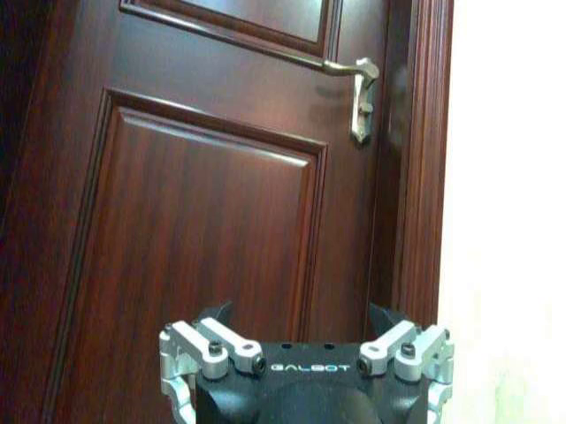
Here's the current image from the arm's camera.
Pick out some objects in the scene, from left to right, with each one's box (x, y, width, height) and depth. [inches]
- brown wooden door: [0, 0, 388, 422]; 22.1 in
- metal door handle: [323, 57, 56, 87]; 23.1 in

